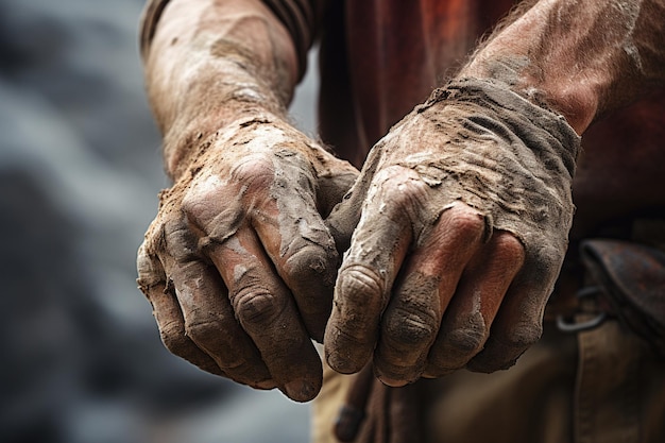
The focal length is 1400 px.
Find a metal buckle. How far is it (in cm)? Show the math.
Location: (586, 323)
Edges: (568, 331), (600, 289)
Apparent span = sqrt((600 - 568)**2 + (331 - 289)**2) = 53 px
Physical span ~ 3.3 cm
Depth = focal length * physical span / apparent span = 1400 * 3.3 / 53 = 87.2 cm
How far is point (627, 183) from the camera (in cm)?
85.4
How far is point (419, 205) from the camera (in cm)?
63.1
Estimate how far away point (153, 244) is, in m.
0.692
